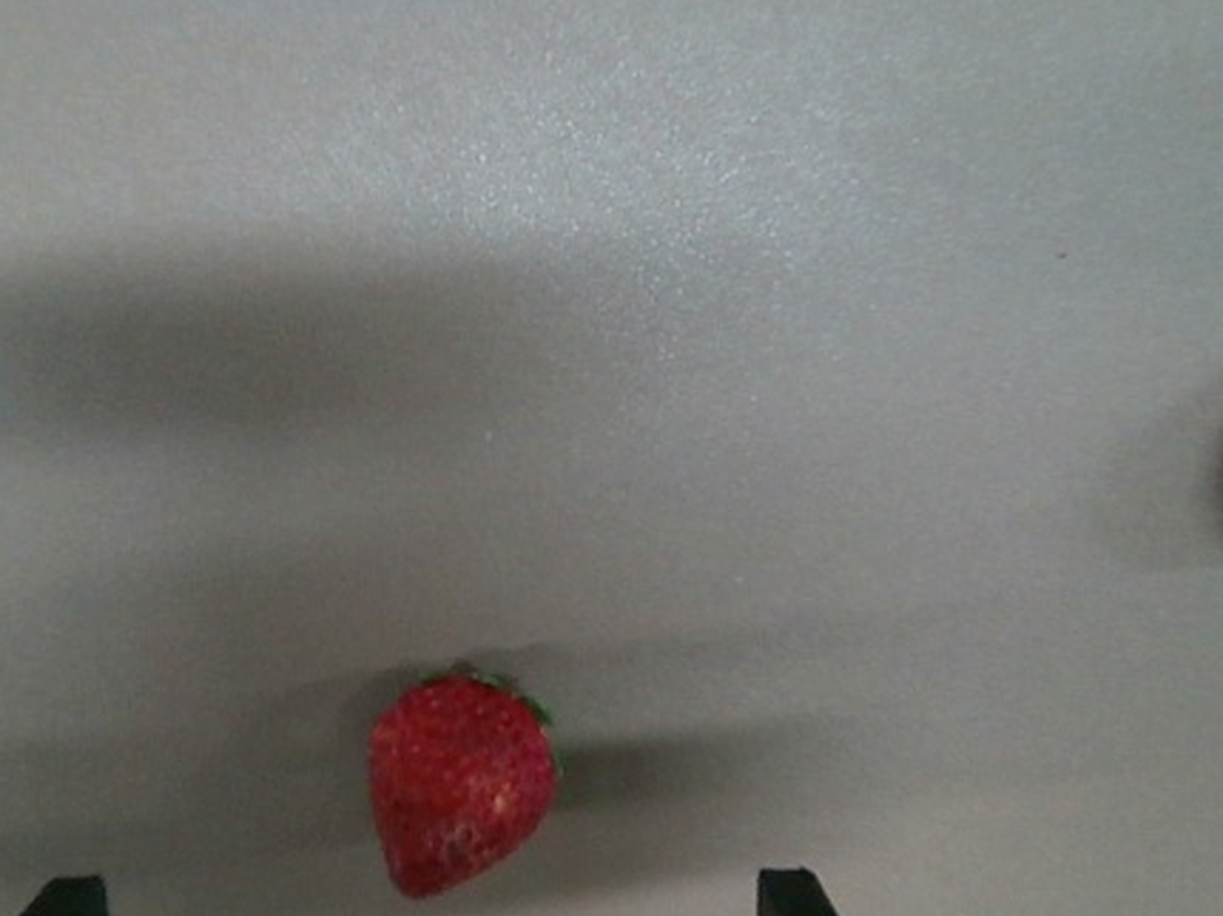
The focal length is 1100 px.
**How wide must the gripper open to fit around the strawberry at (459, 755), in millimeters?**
approximately 30 millimeters

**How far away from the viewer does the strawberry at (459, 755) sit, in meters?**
approximately 0.173 meters

